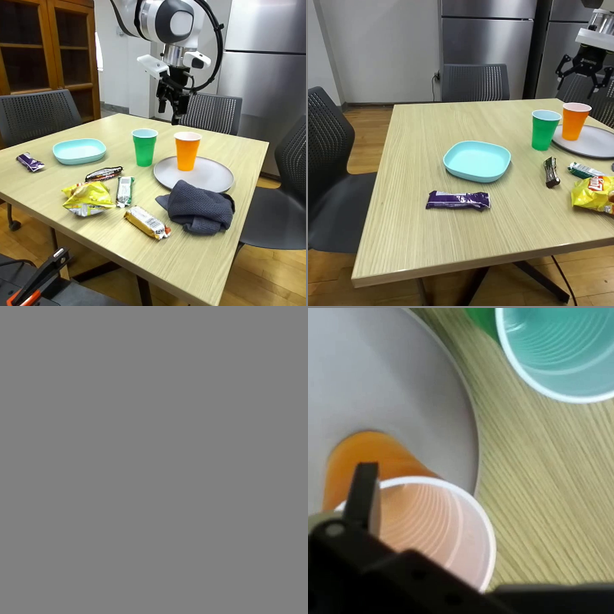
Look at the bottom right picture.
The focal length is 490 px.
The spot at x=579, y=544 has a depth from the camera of 41.5 cm.
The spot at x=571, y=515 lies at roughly 40.2 cm from the camera.
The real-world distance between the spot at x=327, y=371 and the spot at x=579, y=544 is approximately 24.6 cm.
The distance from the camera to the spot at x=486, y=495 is 37.5 cm.
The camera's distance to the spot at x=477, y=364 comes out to 33.3 cm.
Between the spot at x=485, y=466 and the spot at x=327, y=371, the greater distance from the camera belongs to the spot at x=485, y=466.
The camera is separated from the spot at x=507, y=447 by 36.3 cm.
